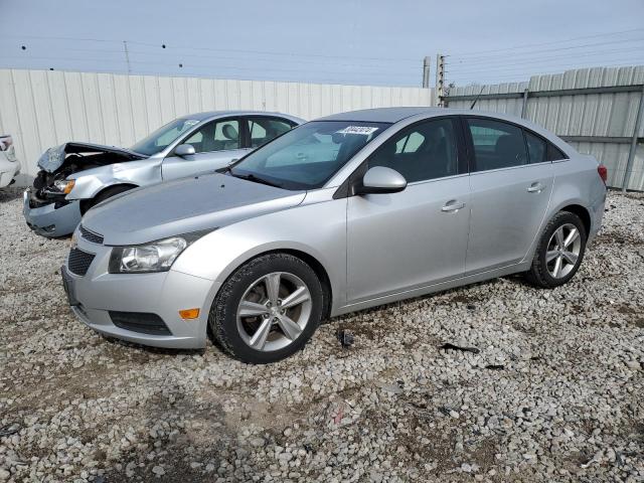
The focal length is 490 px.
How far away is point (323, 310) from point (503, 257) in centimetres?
169

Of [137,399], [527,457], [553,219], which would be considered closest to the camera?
[527,457]

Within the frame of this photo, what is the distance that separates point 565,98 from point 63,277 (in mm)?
10283

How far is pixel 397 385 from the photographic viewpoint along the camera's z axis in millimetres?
3035

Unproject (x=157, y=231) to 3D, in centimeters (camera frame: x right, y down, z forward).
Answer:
(-97, -6, 290)

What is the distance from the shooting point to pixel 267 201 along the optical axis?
3.15 meters

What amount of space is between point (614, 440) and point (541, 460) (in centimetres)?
46

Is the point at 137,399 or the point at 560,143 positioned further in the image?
the point at 560,143

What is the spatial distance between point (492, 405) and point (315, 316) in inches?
47.3

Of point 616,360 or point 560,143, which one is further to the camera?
point 560,143

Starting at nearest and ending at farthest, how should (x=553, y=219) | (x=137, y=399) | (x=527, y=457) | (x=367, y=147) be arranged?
1. (x=527, y=457)
2. (x=137, y=399)
3. (x=367, y=147)
4. (x=553, y=219)

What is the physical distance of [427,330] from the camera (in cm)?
379

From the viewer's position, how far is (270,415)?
9.00ft

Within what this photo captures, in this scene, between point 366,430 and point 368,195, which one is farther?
point 368,195

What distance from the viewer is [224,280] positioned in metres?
2.92

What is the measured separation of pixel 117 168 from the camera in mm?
5918

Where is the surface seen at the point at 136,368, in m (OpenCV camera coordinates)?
(-1.20, 0.82, 3.18)

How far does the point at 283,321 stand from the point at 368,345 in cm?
72

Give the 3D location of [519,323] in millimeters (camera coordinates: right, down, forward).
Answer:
(1583, 657, 3959)

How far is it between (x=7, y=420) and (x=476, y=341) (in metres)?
3.00

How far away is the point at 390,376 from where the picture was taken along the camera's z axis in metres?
3.14

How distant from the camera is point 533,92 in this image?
1083 centimetres

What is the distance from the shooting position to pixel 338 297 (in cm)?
337
